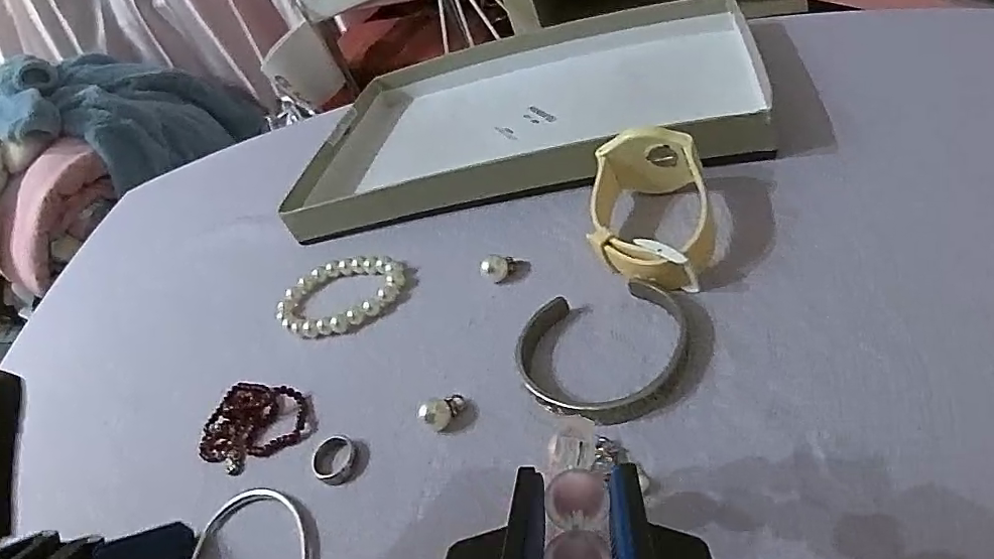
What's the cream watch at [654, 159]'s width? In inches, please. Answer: 2.2 in
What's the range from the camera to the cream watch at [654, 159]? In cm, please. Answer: 28.0 cm
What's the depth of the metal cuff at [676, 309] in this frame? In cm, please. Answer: 23.9 cm
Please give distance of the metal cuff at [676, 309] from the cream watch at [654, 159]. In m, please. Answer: 0.082 m
